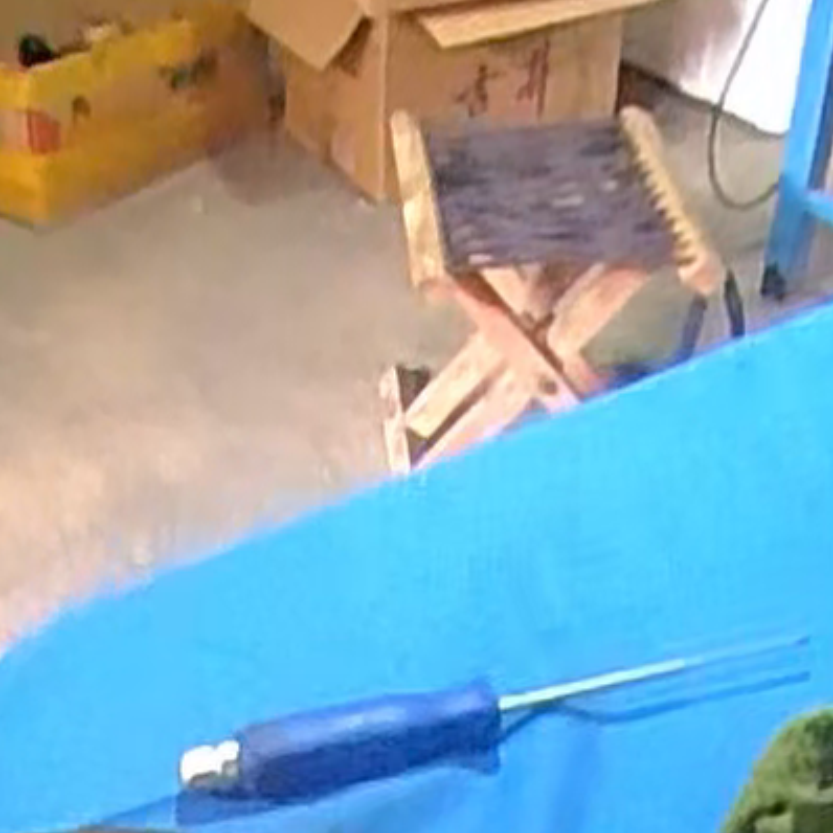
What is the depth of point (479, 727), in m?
0.47
